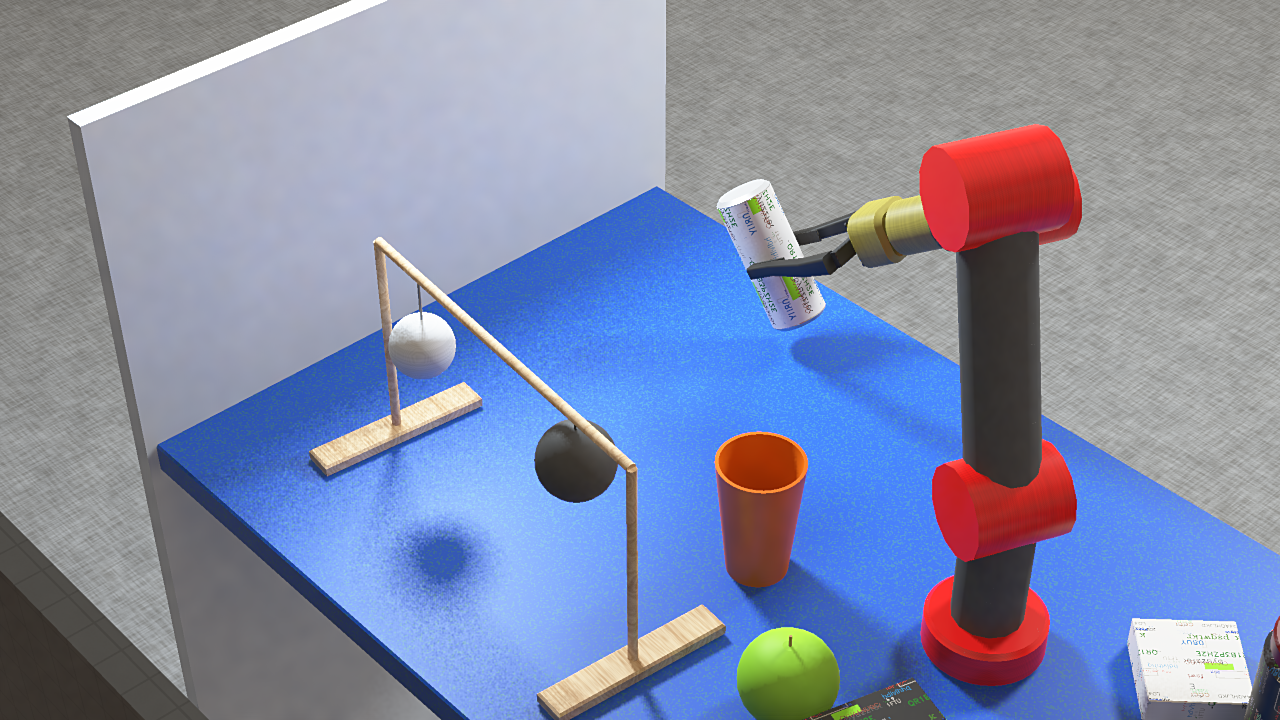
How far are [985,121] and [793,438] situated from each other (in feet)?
6.349

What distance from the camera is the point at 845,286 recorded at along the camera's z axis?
3.221m

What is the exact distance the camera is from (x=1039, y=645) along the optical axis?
1.557m

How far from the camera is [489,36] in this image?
1.843 meters

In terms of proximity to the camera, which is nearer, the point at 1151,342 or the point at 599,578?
the point at 599,578

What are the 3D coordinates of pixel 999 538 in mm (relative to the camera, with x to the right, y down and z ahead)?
(260, 129, 1473)

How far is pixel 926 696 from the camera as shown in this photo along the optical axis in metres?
1.508

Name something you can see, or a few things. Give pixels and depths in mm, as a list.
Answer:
- ball (573, 463): 1494 mm
- box (1189, 669): 1540 mm

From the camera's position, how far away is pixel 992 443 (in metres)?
1.459

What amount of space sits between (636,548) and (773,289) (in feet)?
1.376

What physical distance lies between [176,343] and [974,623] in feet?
2.355

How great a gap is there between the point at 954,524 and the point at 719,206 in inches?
17.88

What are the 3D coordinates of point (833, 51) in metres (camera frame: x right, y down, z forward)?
(0.362, -0.576, 3.802)

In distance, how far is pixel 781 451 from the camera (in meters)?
1.631

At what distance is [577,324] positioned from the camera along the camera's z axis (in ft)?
6.325

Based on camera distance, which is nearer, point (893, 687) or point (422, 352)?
point (893, 687)

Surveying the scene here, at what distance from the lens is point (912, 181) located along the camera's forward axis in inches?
136.07

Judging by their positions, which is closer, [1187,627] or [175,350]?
[1187,627]
